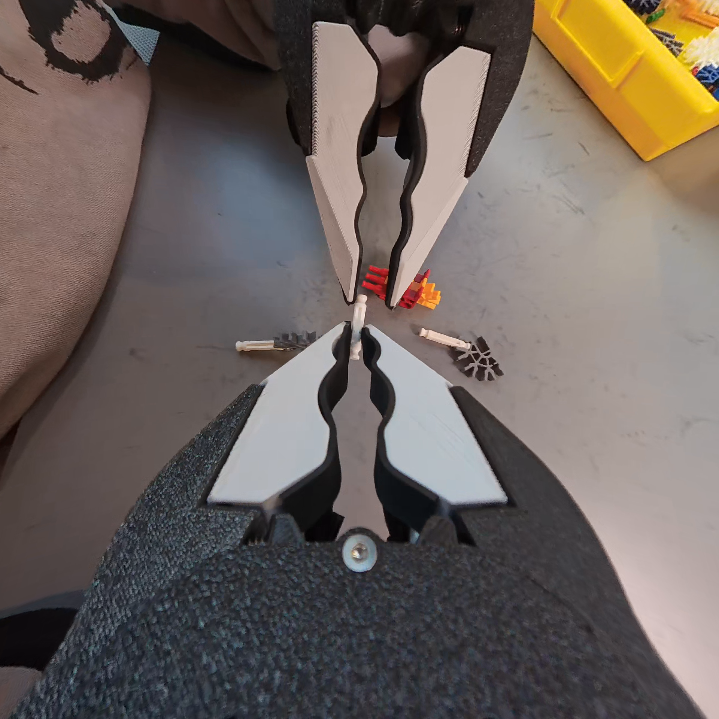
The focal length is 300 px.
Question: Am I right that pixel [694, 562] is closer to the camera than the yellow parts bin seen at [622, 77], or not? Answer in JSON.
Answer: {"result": true}

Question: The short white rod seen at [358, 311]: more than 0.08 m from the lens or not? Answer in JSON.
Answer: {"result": true}

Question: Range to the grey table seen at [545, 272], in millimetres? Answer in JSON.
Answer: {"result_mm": 217}

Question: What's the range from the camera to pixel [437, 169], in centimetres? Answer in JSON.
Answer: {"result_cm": 12.7}

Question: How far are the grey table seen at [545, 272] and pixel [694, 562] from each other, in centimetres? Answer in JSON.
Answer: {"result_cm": 19.9}

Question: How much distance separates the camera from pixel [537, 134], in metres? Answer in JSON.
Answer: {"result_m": 0.245}

